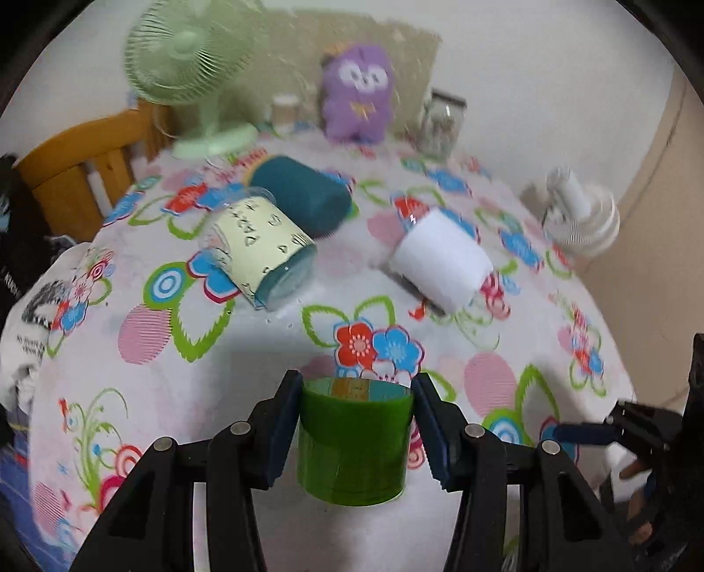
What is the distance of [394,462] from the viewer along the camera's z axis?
94 mm

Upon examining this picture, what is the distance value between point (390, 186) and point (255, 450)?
365mm

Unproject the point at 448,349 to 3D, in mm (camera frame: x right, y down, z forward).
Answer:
(77, 34, 211)

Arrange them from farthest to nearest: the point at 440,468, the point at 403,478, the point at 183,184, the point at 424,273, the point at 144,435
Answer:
the point at 183,184 → the point at 424,273 → the point at 144,435 → the point at 403,478 → the point at 440,468

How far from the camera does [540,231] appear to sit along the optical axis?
0.39m

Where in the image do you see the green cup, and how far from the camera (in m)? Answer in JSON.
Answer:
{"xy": [354, 445], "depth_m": 0.090}

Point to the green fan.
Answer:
[194,57]

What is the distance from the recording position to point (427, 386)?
106 millimetres

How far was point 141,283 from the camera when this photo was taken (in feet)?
0.65

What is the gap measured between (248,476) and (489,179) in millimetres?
609

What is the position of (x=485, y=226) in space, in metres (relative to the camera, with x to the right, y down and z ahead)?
(0.187, -0.115, 0.341)

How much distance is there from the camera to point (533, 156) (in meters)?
0.60

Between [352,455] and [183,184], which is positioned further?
[183,184]

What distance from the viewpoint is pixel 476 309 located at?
0.24m

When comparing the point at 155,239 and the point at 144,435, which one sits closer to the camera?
the point at 144,435

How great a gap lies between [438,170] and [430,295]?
0.34 meters

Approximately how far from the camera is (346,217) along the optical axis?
292mm

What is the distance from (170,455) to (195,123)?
2.088 feet

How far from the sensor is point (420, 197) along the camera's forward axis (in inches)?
13.84
